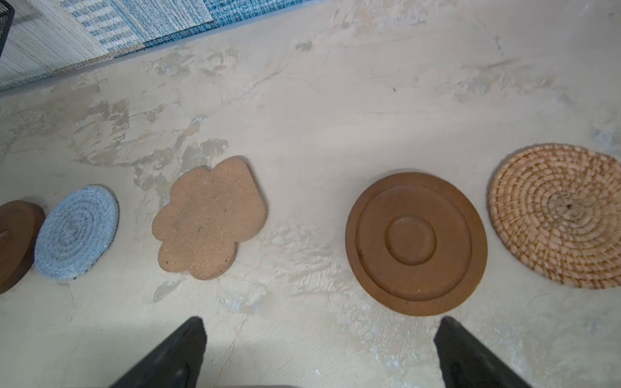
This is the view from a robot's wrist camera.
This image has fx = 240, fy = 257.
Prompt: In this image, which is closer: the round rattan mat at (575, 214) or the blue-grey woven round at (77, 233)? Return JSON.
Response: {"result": "round rattan mat"}

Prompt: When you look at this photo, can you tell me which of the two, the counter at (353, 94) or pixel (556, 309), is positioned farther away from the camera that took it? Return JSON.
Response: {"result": "counter at (353, 94)"}

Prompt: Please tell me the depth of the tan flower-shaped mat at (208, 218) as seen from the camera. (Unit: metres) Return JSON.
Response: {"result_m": 0.255}

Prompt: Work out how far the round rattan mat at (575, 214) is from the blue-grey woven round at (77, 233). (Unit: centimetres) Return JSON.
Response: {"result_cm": 48.5}

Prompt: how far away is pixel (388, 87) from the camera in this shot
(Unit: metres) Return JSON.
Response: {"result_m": 0.260}

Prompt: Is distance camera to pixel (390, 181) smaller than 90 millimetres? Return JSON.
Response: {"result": false}

